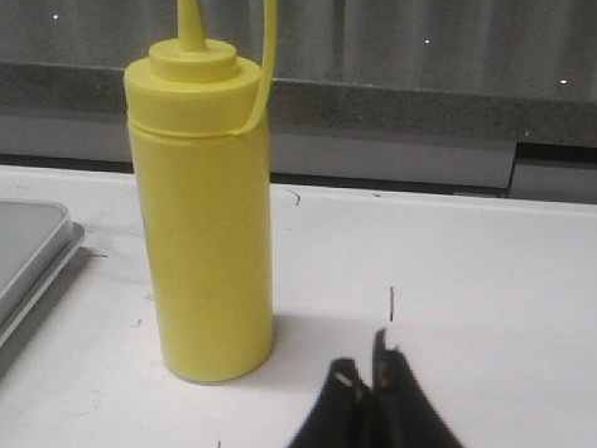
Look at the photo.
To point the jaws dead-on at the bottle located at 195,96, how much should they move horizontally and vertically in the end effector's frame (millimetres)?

Left by 71 millimetres, then up by 34 millimetres.

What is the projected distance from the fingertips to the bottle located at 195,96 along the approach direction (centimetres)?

16.0 centimetres.

